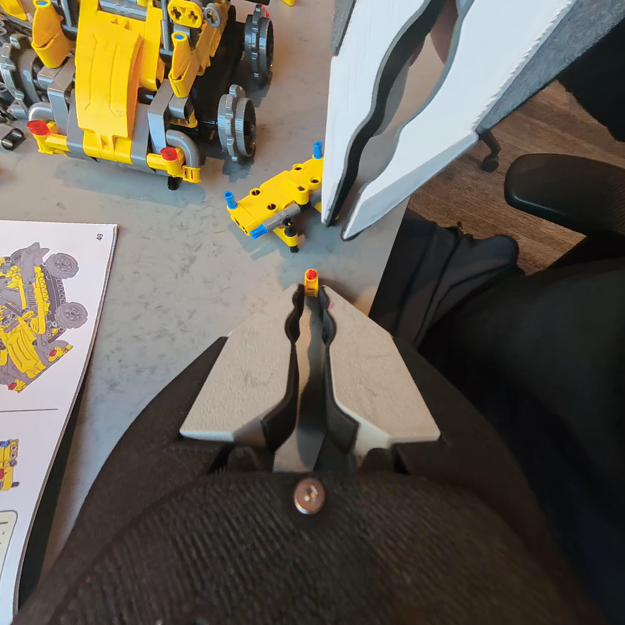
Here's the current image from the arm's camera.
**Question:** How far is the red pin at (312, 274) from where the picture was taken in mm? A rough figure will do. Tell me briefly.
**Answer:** Roughly 149 millimetres.

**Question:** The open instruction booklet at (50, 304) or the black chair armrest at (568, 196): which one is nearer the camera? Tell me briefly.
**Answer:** Should be the open instruction booklet.

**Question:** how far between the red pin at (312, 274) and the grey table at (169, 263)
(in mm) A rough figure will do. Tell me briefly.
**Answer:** Looks like 83 millimetres.

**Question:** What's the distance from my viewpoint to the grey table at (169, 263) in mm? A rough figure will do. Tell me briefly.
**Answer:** Depth: 152 millimetres.

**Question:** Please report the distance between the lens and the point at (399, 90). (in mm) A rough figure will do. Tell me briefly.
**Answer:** Roughly 130 millimetres from the viewpoint.

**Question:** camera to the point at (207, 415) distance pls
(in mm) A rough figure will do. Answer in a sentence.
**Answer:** It's 68 millimetres away.

